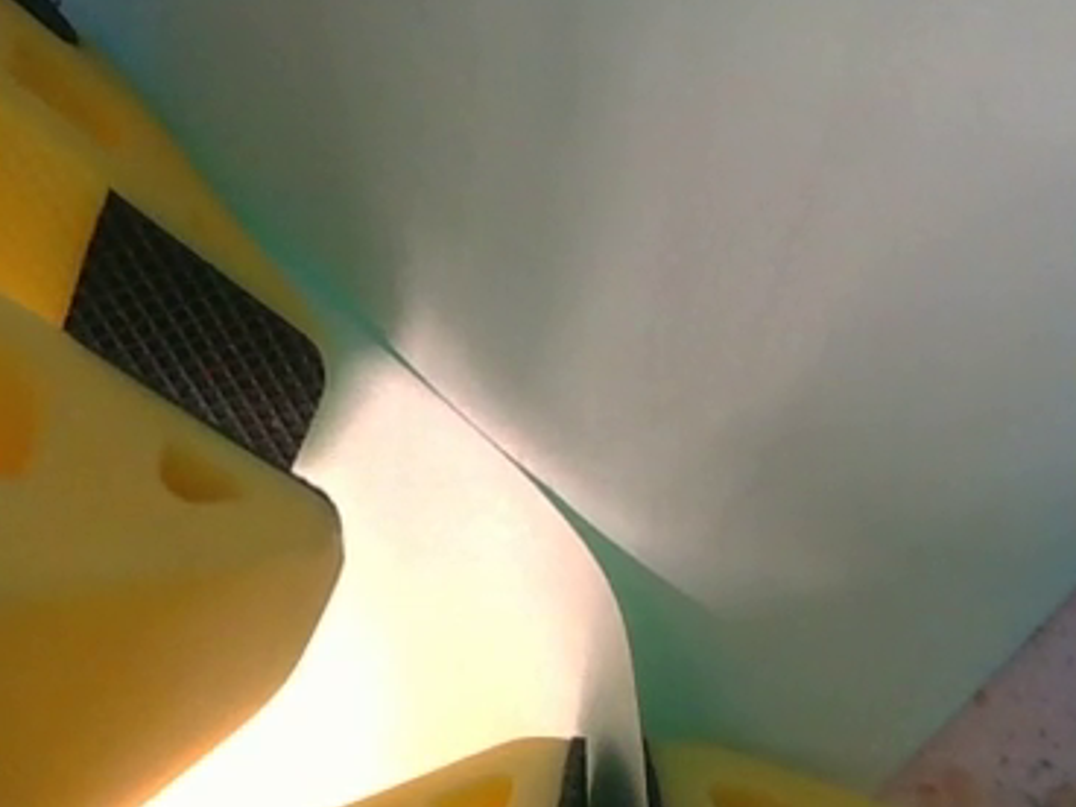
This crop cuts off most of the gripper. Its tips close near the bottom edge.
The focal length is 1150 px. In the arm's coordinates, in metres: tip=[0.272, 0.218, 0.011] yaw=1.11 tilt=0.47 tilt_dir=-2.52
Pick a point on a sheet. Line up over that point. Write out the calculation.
Sheet: at (878, 92)
Where the gripper would land: (609, 793)
Offset right in the picture ~ 0.018 m
Offset up in the picture ~ 0.055 m
Picture right, in the arm's axes = (cos(yaw), sin(yaw)) = (cos(1.11), sin(1.11)) = (0.445, 0.896)
Picture up, in the arm's axes = (-sin(yaw), cos(yaw)) = (-0.896, 0.445)
Move = offset right * picture right + offset up * picture up = 0.018 * (0.445, 0.896) + 0.055 * (-0.896, 0.445) = (-0.041, 0.041) m
Goal = tip + move = (0.272, 0.218) + (-0.041, 0.041) = (0.231, 0.259) m
Distance to move = sqrt((-0.041)**2 + 0.041**2) = 0.058 m
Lined up before moving (within 0.02 m)? 0.058 >= 0.02, so no
